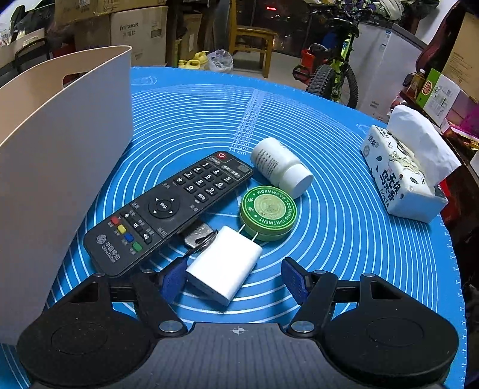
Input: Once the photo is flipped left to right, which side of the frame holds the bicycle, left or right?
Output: left
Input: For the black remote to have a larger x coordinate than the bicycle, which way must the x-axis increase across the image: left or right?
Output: left
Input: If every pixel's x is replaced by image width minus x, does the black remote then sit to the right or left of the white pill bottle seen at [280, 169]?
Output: right
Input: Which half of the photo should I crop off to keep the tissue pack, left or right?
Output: left
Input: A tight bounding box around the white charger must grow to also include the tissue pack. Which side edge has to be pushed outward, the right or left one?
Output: right
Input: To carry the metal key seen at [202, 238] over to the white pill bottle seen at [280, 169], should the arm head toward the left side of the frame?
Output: no
